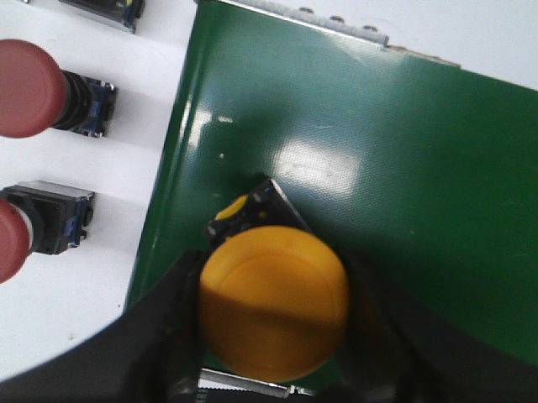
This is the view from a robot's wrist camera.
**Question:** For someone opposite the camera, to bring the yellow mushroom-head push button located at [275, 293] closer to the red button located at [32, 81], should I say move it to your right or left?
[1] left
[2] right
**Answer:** 2

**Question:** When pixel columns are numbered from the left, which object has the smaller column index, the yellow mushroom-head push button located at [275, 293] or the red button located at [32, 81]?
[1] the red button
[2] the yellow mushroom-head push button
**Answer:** 1

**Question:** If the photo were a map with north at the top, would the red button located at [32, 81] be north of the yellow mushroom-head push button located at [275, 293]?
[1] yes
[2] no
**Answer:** 1

